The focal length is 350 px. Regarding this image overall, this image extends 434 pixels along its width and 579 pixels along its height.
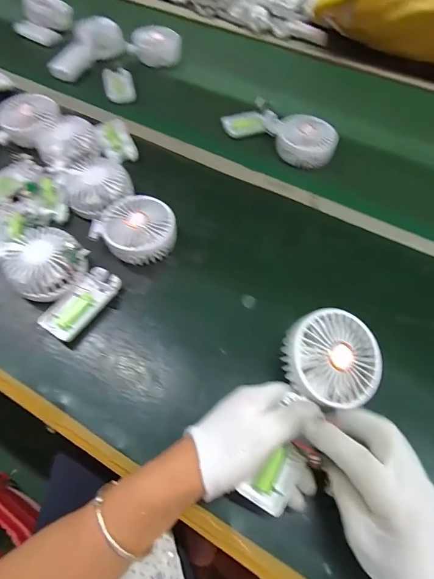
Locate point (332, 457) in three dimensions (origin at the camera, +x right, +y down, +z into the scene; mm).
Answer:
(89, 129, 268)

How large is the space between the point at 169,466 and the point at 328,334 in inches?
6.99

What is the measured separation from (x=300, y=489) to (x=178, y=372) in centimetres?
17.0

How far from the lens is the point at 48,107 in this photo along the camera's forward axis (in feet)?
1.805

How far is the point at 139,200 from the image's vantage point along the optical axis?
1.485ft

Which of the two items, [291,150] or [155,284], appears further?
[291,150]

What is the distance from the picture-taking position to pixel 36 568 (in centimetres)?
26.9

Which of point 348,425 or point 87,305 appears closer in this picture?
point 348,425

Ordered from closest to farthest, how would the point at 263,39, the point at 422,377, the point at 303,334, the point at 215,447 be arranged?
the point at 215,447 < the point at 303,334 < the point at 422,377 < the point at 263,39

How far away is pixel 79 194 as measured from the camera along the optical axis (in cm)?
46.2

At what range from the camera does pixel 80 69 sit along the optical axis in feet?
2.207

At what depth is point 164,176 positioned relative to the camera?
1.713 feet

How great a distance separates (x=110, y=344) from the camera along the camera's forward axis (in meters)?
0.395

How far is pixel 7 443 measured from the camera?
1.040m

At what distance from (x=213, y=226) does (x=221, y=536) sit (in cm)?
34.5

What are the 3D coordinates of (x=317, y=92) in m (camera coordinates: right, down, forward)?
(0.231, -0.452, 0.799)

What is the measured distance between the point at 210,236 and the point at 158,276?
89 millimetres

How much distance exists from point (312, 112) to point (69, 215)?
637 mm

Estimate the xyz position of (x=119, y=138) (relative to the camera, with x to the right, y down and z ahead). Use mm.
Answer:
(-153, -238, 548)

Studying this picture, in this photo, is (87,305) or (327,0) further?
(327,0)

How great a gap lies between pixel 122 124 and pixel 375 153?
1.447 ft

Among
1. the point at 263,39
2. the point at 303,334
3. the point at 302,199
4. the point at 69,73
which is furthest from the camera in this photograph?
the point at 263,39

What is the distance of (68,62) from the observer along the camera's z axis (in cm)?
66.2
